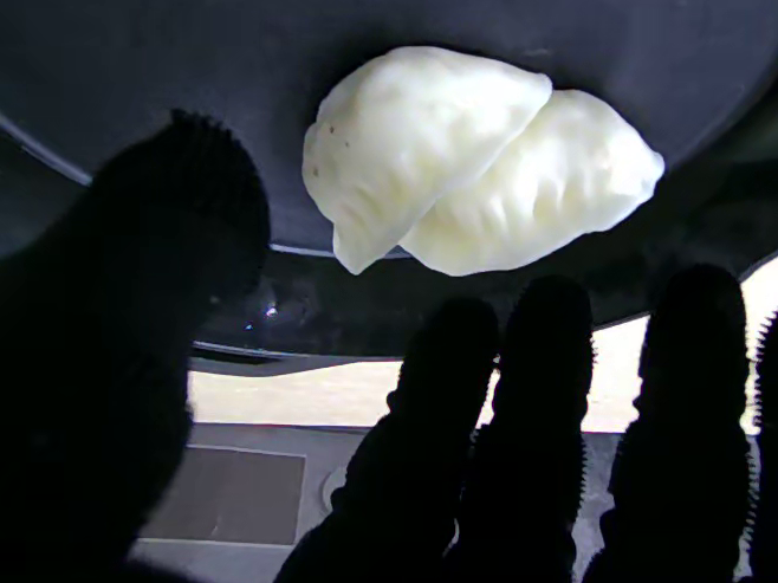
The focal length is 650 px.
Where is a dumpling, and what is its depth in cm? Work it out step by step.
Location: (422, 115)
Edge pixels: (317, 205), (495, 60)
Span in the image = sqrt((495 - 317)^2 + (205 - 60)^2) = 230 px
True span ≈ 5.3 cm
Depth = focal length * true span / span in the image = 650 * 5.3 / 230 = 15.0 cm
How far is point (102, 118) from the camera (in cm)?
15.2
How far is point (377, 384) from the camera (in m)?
0.342
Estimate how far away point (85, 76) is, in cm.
14.0
